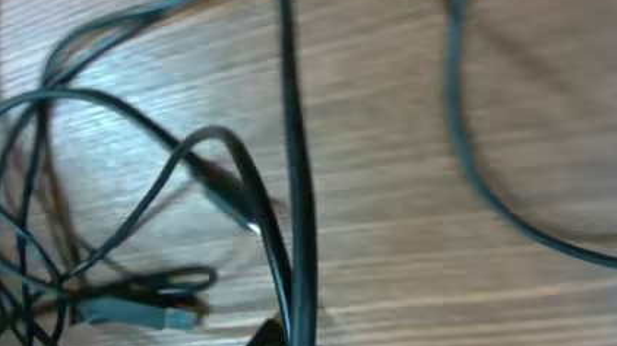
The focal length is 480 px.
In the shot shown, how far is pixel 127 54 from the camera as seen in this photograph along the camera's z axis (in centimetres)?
18.8

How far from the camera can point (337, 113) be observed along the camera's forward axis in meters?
0.169

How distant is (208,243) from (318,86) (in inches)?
3.02

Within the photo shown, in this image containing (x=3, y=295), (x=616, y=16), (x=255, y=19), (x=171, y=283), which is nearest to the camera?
(x=616, y=16)

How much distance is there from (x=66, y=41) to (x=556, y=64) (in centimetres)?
18.3

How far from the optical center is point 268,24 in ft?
0.560

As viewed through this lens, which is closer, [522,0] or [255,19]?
[522,0]

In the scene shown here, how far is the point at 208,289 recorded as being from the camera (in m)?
0.194

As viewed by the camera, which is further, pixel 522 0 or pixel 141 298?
pixel 141 298

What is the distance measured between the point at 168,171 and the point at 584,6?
0.505 feet

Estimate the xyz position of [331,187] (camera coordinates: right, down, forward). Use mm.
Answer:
(8, 5, 173)

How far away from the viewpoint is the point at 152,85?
0.187 meters

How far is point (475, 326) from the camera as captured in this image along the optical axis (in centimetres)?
16.7

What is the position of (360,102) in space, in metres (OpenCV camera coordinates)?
(0.018, -0.024, 0.166)

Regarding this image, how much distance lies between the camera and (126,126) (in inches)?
7.60

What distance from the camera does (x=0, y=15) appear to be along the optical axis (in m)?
0.202

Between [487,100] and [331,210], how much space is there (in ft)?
0.214

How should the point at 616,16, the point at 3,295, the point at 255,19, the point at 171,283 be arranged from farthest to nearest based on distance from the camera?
the point at 3,295
the point at 171,283
the point at 255,19
the point at 616,16

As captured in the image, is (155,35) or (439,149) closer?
(439,149)

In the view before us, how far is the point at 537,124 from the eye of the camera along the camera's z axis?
0.499 ft

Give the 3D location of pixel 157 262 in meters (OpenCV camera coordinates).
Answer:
(-0.065, 0.038, 0.199)
